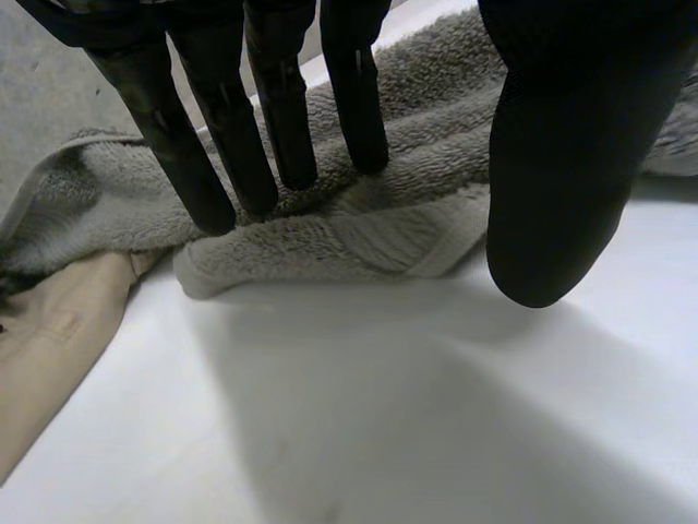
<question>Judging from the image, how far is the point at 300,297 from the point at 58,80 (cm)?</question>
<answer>A straight line from the point at 300,297 to the point at 58,80 would be 53.6 centimeters long.</answer>
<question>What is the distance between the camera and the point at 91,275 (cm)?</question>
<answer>The estimated depth of the point at 91,275 from the camera is 23.1 centimeters.</answer>
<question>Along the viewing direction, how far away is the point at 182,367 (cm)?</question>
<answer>The point at 182,367 sits 16.9 centimeters from the camera.</answer>
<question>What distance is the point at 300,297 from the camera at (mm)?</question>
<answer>The range from the camera to the point at 300,297 is 172 millimeters.</answer>
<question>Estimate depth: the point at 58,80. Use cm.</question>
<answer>The point at 58,80 lies at roughly 51.6 centimeters from the camera.</answer>
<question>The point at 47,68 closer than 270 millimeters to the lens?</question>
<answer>No.</answer>
